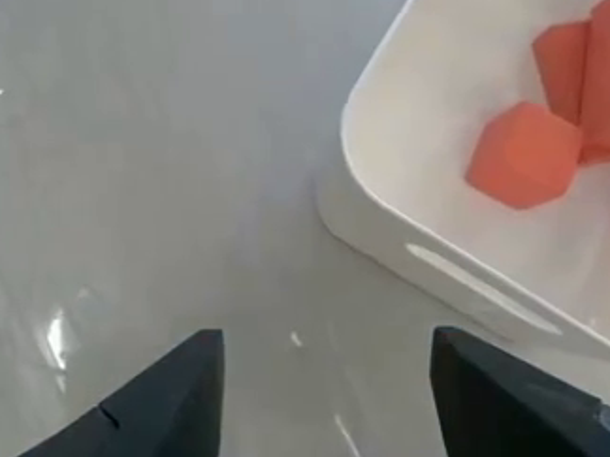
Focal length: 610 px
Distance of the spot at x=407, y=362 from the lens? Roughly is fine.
About 25 cm.
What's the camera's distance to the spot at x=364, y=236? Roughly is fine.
Its depth is about 23 cm.
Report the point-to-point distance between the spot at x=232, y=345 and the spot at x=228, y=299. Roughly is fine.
I'd say 2 cm.
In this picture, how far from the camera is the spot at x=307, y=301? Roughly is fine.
Depth: 25 cm.
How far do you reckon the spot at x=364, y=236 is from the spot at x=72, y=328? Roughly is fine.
It's about 12 cm.
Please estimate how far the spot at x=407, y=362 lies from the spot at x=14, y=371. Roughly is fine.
Estimated: 15 cm.
